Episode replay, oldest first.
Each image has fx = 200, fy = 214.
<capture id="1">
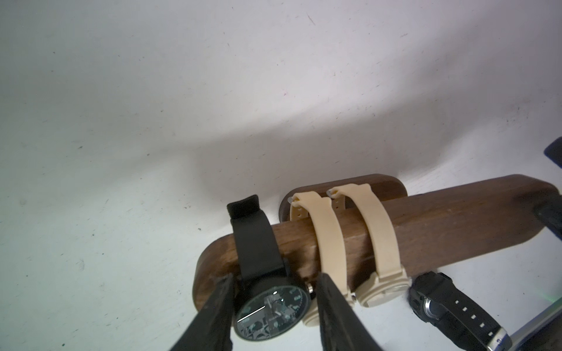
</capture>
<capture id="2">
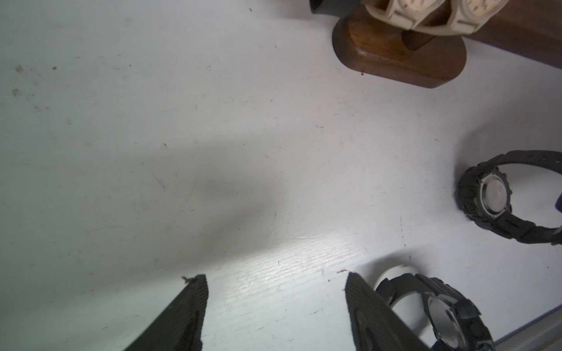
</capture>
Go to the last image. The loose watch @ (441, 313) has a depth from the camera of 159 mm.
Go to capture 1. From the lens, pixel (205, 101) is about 164 mm away.
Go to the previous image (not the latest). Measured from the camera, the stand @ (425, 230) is 119 mm away.
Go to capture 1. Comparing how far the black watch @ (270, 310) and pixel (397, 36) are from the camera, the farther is pixel (397, 36).
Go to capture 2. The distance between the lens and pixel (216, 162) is 151 mm.
